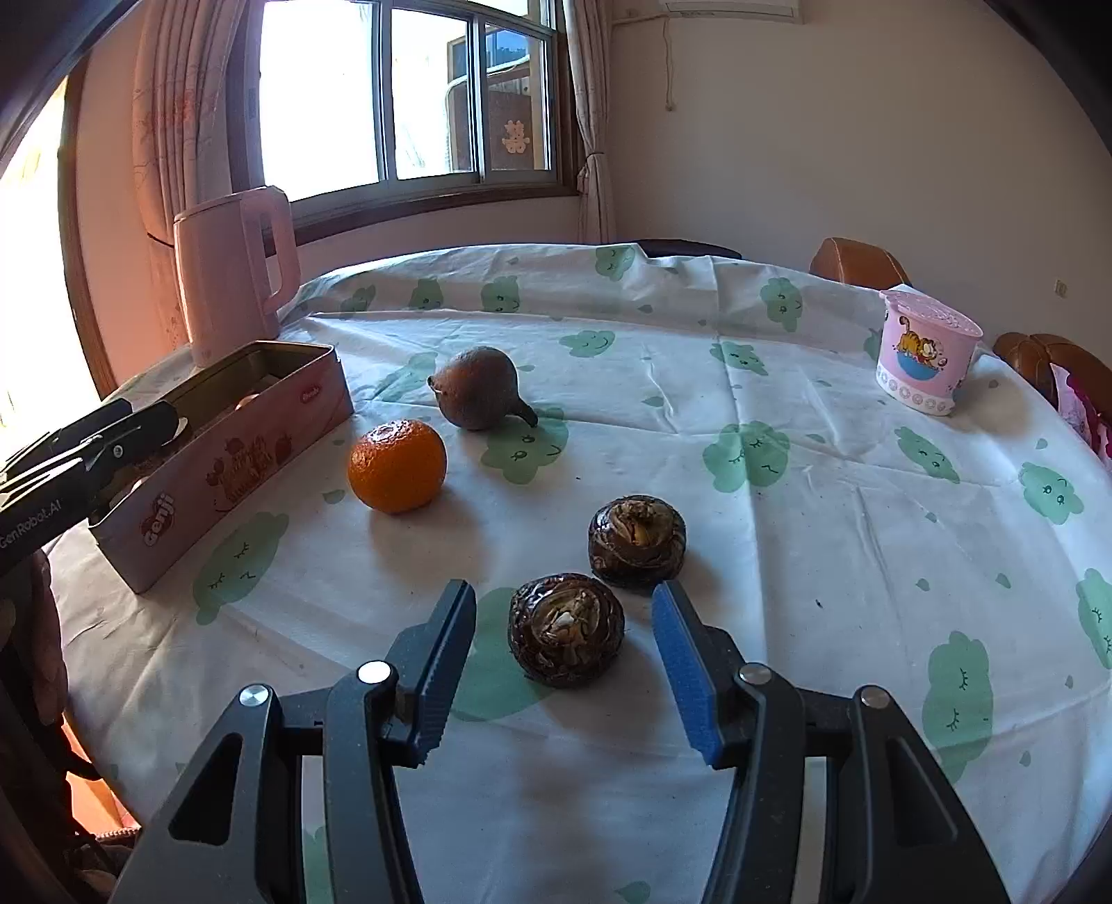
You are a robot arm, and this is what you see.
(1) Need to know the nearer one: the mandarin @ (396, 466) or the purple-brown fruit @ (480, 387).
Solution: the mandarin
(2) Looking at the picture, what's the actual width of the purple-brown fruit @ (480, 387)? Use inches. Roughly is fine. Write numbers in words.
Solution: two inches
